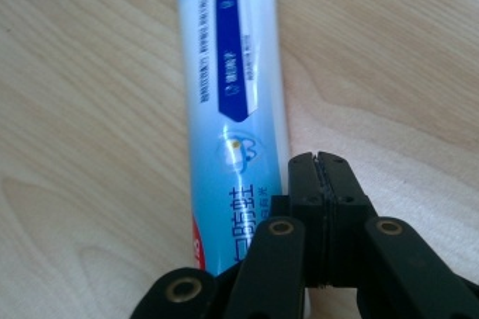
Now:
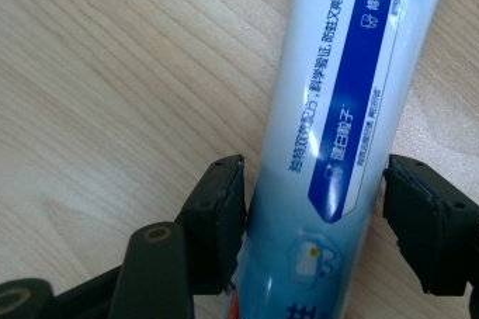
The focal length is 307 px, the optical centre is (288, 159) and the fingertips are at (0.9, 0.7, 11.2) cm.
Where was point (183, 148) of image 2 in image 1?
[124, 125]
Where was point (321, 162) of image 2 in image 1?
[221, 87]
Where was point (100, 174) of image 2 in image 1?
[55, 152]
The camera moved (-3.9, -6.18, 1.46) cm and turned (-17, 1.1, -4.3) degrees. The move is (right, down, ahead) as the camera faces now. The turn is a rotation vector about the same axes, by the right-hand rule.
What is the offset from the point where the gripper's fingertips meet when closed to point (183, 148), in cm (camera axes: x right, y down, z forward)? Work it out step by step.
Match in image 1: (124, 125)
Lens distortion: small
With the camera's turn undone = (124, 125) rotated by (17, -1.1, 4.3) degrees = (108, 11)
Shift in y = 11 − 148 = -137 px
Pixels from centre = 11 − 159 = -148 px
Depth = (focal length × move down − pixels from centre × move ahead) ÷ shift = (307 × (-6.18) − (-148) × 1.46) ÷ (-137) = (-1897.26 − (-216.08)) ÷ (-137) = -1681.18 ÷ (-137) = 12.3 cm
Right of the camera = (x − centre x) × depth ÷ focal length = (183 − 288) × 12.3 ÷ 307 = -4.2 cm
Down from the camera = (y − centre y) × depth ÷ focal length = (148 − 159) × 12.3 ÷ 307 = -0.4 cm
Offset = (right, down, depth) − fingertips = (-4.2, -0.4, 12.3) − (0.9, 0.7, 11.2) = (-5.1, -1.1, 1.1) cm
Between the fingers? no
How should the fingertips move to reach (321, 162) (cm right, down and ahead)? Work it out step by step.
Match in image 1: (221, 87)
Lens distortion: small
With the camera's turn undone = (221, 87) rotated by (17, -1.1, 4.3) degrees = (216, -26)
Shift in y = -26 − 162 = -188 px
Pixels from centre = -26 − 159 = -185 px
Depth = (focal length × move down − pixels from centre × move ahead) ÷ shift = (307 × (-6.18) − (-185) × 1.46) ÷ (-188) = (-1897.26 − (-270.1)) ÷ (-188) = -1627.16 ÷ (-188) = 8.7 cm
Right of the camera = (x − centre x) × depth ÷ focal length = (321 − 288) × 8.7 ÷ 307 = 0.9 cm
Down from the camera = (y − centre y) × depth ÷ focal length = (162 − 159) × 8.7 ÷ 307 = 0.1 cm
Offset = (right, down, depth) − fingertips = (0.9, 0.1, 8.7) − (0.9, 0.7, 11.2) = (0.0, -0.6, -2.5) cm
Between the fingers? maybe
